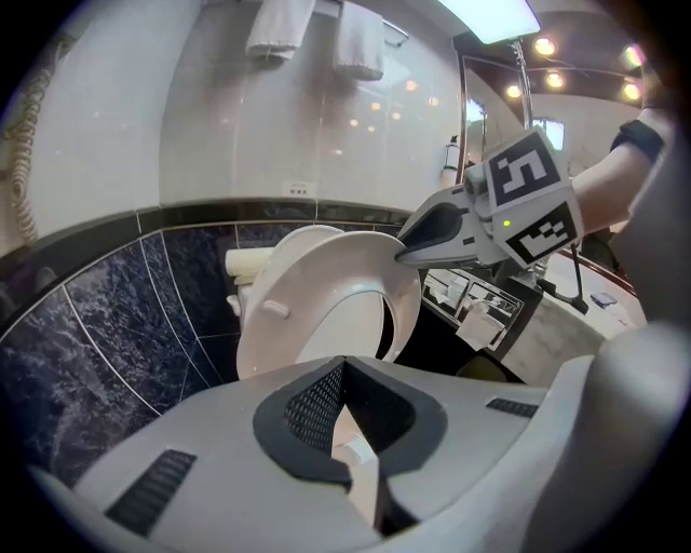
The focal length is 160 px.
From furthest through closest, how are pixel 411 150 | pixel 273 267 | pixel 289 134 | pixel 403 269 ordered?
pixel 411 150 → pixel 289 134 → pixel 273 267 → pixel 403 269

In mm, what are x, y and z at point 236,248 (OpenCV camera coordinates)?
(-309, -76, 433)

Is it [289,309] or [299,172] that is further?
[299,172]

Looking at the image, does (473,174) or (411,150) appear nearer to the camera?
(473,174)

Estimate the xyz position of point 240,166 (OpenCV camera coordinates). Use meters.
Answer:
(-0.267, -0.286, 0.345)

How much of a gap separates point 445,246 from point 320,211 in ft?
1.35

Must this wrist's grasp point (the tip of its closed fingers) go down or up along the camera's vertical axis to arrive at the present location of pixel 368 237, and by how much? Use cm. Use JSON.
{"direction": "up", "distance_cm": 9.4}

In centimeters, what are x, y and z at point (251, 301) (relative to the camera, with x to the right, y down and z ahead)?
(-17.3, 5.2, 28.8)

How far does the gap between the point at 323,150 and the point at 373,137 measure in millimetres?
184

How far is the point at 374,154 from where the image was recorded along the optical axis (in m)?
0.47

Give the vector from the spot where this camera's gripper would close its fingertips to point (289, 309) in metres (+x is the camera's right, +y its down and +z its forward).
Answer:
(-0.058, -0.019, 0.044)

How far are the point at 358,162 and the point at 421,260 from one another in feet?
1.49

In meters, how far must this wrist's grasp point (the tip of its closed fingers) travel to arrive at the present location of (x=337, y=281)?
0.08

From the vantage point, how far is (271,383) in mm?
71

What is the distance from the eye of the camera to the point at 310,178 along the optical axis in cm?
43.5

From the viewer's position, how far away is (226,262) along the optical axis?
1.212 feet

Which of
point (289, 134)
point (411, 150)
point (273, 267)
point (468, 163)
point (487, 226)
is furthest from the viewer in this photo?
point (468, 163)

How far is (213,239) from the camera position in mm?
392

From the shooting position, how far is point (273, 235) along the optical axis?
18.23 inches

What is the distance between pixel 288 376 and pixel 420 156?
78.5 centimetres

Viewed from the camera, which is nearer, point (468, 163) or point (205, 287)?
point (205, 287)

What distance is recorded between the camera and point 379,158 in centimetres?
48.3

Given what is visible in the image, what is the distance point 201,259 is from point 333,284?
0.47 metres

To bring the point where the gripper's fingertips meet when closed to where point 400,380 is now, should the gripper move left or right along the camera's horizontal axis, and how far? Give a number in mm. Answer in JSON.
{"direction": "right", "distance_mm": 22}

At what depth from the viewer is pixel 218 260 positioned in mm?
422

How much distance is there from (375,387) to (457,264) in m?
0.15

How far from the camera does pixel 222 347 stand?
545 millimetres
